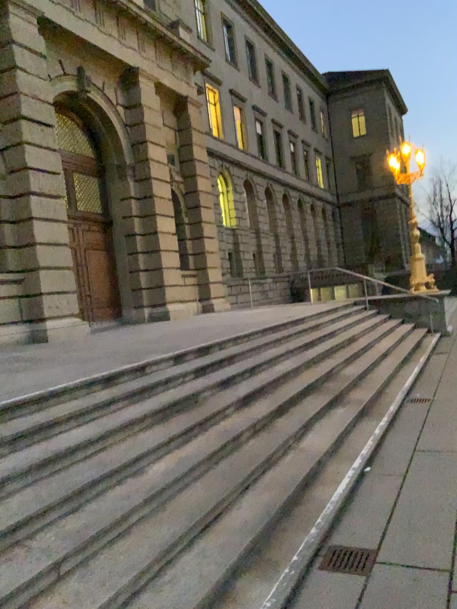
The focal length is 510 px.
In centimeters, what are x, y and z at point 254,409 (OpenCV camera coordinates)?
(26, 106, 483)

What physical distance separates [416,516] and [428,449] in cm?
136

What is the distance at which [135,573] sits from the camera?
8.38 feet

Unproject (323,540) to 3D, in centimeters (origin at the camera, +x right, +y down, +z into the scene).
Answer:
(65, 163, 340)

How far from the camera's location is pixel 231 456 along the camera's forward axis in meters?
4.03

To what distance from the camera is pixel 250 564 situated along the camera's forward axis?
2.97 metres

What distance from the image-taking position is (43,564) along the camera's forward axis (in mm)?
2520

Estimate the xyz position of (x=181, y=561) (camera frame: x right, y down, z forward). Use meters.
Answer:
(-0.25, 1.44, 2.77)

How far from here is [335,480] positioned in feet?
13.9

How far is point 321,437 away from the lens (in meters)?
4.77

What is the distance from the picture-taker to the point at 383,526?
3.52 metres

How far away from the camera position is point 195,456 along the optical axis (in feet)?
12.4

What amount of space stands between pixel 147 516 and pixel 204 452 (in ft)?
2.78

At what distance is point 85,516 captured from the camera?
2.95 meters
